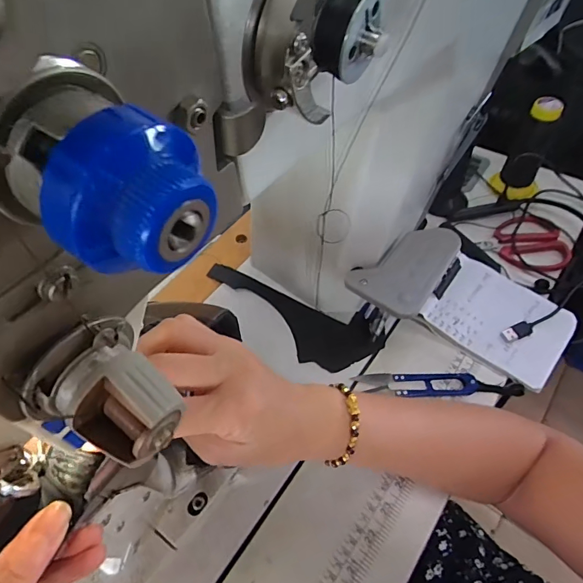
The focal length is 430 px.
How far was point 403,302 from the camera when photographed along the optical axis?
360 millimetres

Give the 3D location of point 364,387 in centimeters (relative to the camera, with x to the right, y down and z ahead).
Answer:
(7.3, 9.6, 43.3)

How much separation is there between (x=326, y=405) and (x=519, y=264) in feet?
1.165

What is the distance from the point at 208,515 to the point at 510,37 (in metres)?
0.435

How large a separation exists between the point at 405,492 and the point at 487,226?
1.134ft

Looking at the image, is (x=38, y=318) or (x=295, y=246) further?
(x=295, y=246)

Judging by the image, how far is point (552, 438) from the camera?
0.331 meters

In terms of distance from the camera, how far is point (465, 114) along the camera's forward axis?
0.347 meters

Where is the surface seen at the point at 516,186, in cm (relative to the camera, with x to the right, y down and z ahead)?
(29.1, -13.6, 55.7)

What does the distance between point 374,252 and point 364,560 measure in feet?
0.829

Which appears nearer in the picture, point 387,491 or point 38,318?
point 38,318

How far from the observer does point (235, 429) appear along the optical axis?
210mm

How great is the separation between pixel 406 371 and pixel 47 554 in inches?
13.55

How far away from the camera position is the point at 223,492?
0.368 metres

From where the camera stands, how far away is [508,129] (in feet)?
1.929

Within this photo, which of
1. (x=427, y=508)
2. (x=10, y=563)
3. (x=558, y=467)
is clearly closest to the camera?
(x=10, y=563)

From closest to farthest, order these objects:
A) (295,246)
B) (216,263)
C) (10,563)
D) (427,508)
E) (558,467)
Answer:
(10,563)
(558,467)
(427,508)
(295,246)
(216,263)

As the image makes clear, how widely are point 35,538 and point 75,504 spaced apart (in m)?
0.018

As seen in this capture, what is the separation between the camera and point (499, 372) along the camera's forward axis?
428 millimetres

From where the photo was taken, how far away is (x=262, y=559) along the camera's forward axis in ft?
1.135

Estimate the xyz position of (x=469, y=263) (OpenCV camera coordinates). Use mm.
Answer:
(203, -32, 492)

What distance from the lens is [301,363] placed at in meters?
0.440

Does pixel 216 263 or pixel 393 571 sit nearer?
pixel 393 571
